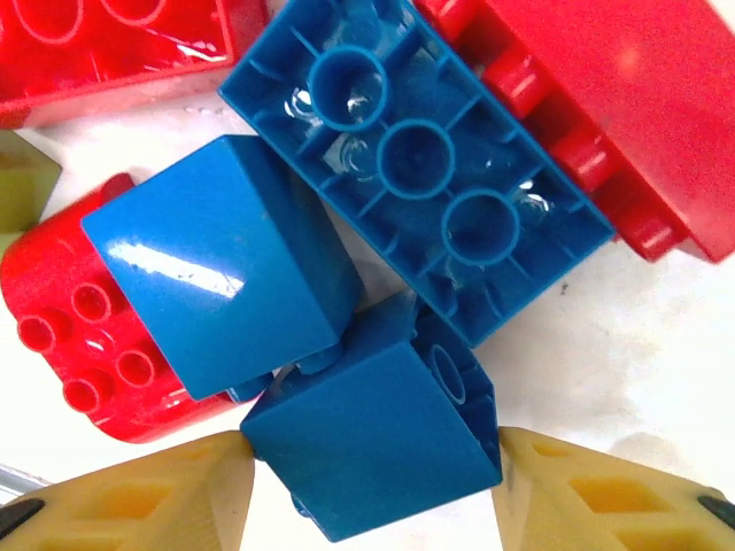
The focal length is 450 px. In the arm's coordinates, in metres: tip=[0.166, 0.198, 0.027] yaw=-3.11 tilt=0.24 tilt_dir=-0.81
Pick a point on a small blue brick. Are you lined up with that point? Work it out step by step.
Small blue brick: at (373, 454)
Going straight down, the gripper lands at: (370, 450)
Error right in the picture: about 0.001 m
Error up in the picture: about 0.006 m
Picture right, in the arm's axes = (cos(yaw), sin(yaw)) = (cos(-3.11), sin(-3.11)) = (-1.000, -0.032)
Picture up, in the arm's axes = (-sin(yaw), cos(yaw)) = (0.032, -1.000)
Move = error right * picture right + error up * picture up = 0.001 * (-1.000, -0.032) + 0.006 * (0.032, -1.000) = (-0.001, -0.006) m
Goal = tip + move = (0.166, 0.198) + (-0.001, -0.006) = (0.165, 0.192) m
Distance to move = sqrt((-0.001)^2 + (-0.006)^2) = 0.006 m
Lined up (within 0.02 m)? 0.006 < 0.02, so yes
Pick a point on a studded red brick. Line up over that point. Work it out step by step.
Studded red brick: at (80, 346)
Going straight down, the gripper lands at: (370, 450)
Error right in the picture: about -0.067 m
Error up in the picture: about 0.017 m
Picture right, in the arm's axes = (cos(yaw), sin(yaw)) = (cos(-3.11), sin(-3.11)) = (-1.000, -0.032)
Picture up, in the arm's axes = (-sin(yaw), cos(yaw)) = (0.032, -1.000)
Move = error right * picture right + error up * picture up = -0.067 * (-1.000, -0.032) + 0.017 * (0.032, -1.000) = (0.068, -0.015) m
Goal = tip + move = (0.166, 0.198) + (0.068, -0.015) = (0.234, 0.183) m
Distance to move = sqrt(0.068^2 + (-0.015)^2) = 0.070 m
Lined up before moving (within 0.02 m)? 0.070 >= 0.02, so no
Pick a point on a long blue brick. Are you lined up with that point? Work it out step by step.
Long blue brick: at (414, 161)
Going straight down, the gripper lands at: (370, 450)
Error right in the picture: about 0.007 m
Error up in the picture: about 0.058 m
Picture right, in the arm's axes = (cos(yaw), sin(yaw)) = (cos(-3.11), sin(-3.11)) = (-1.000, -0.032)
Picture up, in the arm's axes = (-sin(yaw), cos(yaw)) = (0.032, -1.000)
Move = error right * picture right + error up * picture up = 0.007 * (-1.000, -0.032) + 0.058 * (0.032, -1.000) = (-0.005, -0.058) m
Goal = tip + move = (0.166, 0.198) + (-0.005, -0.058) = (0.161, 0.140) m
Distance to move = sqrt((-0.005)^2 + (-0.058)^2) = 0.058 m
Lined up (within 0.02 m)? 0.058 >= 0.02, so no
